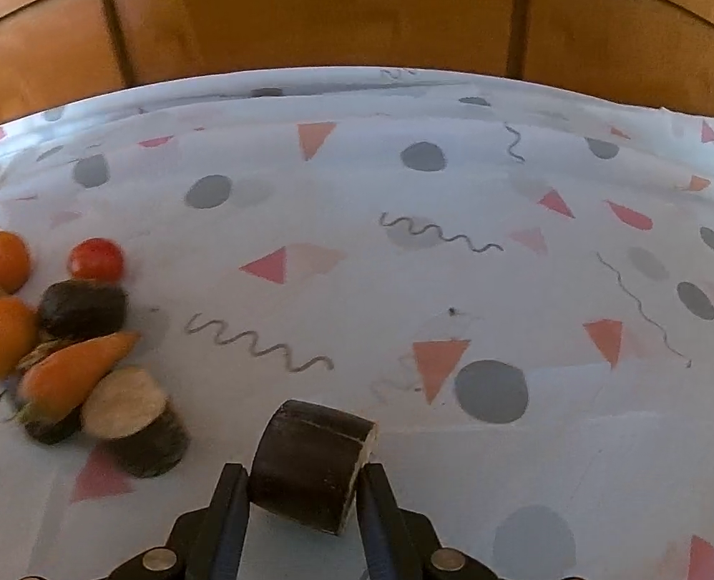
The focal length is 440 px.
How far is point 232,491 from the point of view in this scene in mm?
92

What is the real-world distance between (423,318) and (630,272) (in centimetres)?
13.4

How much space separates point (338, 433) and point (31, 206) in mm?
282

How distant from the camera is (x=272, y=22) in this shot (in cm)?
34.9

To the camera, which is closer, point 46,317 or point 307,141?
point 46,317

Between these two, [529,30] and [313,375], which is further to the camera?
[529,30]

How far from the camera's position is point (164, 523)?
0.378 ft

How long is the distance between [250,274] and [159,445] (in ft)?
0.327

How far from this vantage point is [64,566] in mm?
97

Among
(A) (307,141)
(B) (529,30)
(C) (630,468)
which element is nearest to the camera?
(C) (630,468)

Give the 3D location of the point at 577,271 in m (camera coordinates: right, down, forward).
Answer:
(0.117, -0.013, 0.213)

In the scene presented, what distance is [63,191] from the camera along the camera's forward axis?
261 mm

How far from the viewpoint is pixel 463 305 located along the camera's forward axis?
0.192 meters

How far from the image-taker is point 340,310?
0.188 meters

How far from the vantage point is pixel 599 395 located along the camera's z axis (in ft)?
0.515

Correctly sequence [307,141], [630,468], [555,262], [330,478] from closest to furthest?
1. [330,478]
2. [630,468]
3. [555,262]
4. [307,141]

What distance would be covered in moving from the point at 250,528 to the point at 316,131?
0.229 meters

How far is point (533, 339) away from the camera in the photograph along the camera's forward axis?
0.178 m

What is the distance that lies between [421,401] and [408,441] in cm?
1.7

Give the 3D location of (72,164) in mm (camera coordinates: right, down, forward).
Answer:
(-201, -100, 264)

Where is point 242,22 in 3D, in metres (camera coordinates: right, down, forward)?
(-0.095, -0.254, 0.347)

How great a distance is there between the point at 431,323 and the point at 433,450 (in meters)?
0.059

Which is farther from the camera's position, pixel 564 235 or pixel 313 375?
pixel 564 235
